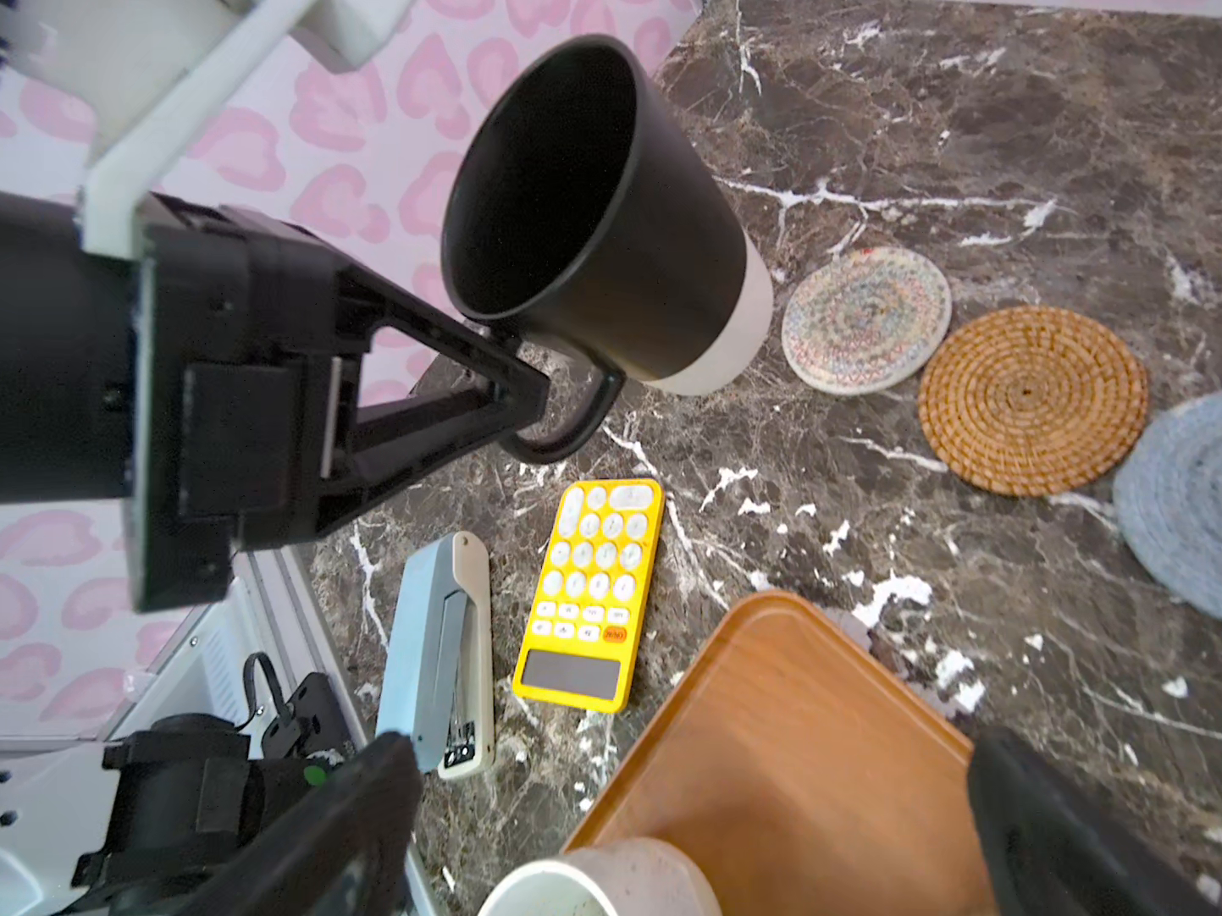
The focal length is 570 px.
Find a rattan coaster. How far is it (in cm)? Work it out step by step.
Pixel: (1036, 380)
Endpoints: (1033, 306), (1033, 495)
Span in pixels = 495 - 306 = 189 px
Real span ≈ 10.5 cm
Distance from the camera = focal length × real span / span in pixels = 570 × 10.5 / 189 = 31.7 cm
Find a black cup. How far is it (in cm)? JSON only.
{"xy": [601, 260], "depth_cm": 15.7}
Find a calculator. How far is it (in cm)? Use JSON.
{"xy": [584, 627], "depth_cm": 36.3}
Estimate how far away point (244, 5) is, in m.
0.115
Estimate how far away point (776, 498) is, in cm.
35.8
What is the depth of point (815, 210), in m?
0.432
